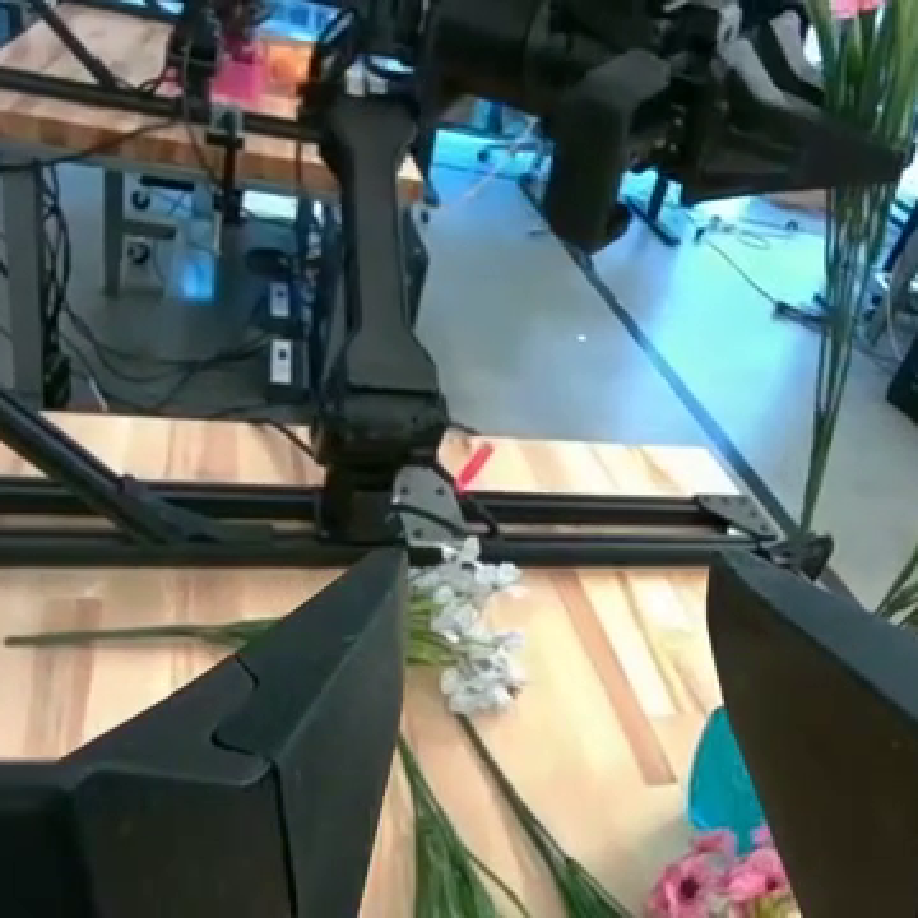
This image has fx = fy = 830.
Give the sideways, vertical and forward/back distances from the fingertips to the blue vase seen at (722,804). Roughly is fine.
Answer: Right by 0.12 metres / down by 0.30 metres / forward by 0.27 metres
